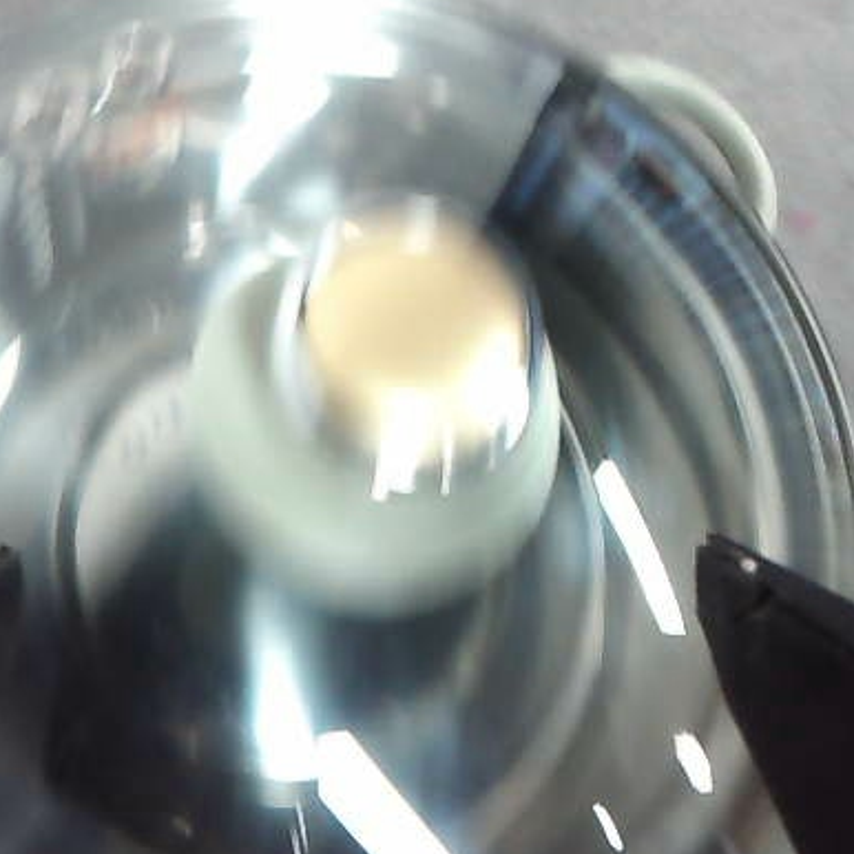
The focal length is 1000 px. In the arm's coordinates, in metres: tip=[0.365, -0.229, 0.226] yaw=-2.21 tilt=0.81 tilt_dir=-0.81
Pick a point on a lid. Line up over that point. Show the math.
Lid: at (253, 286)
Going straight down, the gripper lands at: (251, 733)
Offset right in the picture ≈ -0.014 m
Offset up in the picture ≈ 0.059 m
Picture right, in the arm's axes = (cos(yaw), sin(yaw)) = (cos(-2.21), sin(-2.21)) = (-0.597, -0.803)
Picture up, in the arm's axes = (-sin(yaw), cos(yaw)) = (0.803, -0.597)
Move = offset right · picture right + offset up · picture up = -0.014 · (-0.597, -0.803) + 0.059 · (0.803, -0.597) = (0.056, -0.024) m
Target = tip + move = (0.365, -0.229) + (0.056, -0.024) = (0.421, -0.253) m
Length of the move = √(0.056² + (-0.024)²) = 0.061 m
Lined up before the move (within 0.02 m)? 0.061 ≥ 0.02, so no
